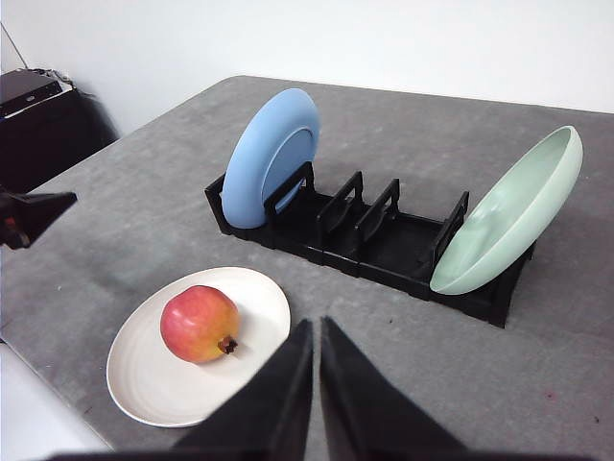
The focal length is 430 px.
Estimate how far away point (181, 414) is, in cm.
42.0
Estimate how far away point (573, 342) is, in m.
0.417
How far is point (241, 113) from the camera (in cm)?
95.9
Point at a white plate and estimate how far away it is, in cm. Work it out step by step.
Pixel: (165, 391)
Edges: (125, 412), (262, 275)
Size in the image = sqrt((262 - 125)^2 + (412 - 275)^2) = 194 px
Real size ≈ 20.0 cm
Depth = focal length * real size / size in the image = 430 * 20.0 / 194 = 44.3 cm
